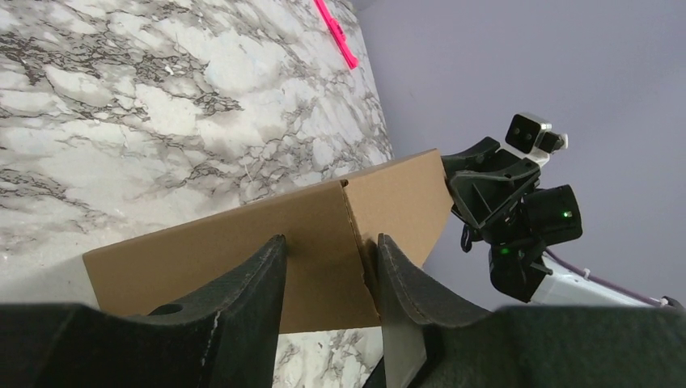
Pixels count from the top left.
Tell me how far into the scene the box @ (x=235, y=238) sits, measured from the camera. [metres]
0.160 metres

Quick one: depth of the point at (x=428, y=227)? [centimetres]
24.6 centimetres

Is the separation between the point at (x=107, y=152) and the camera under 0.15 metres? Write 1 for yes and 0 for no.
0

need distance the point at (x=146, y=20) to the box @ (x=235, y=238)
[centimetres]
24.8 centimetres

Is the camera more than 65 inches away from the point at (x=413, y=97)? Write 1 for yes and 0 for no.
0

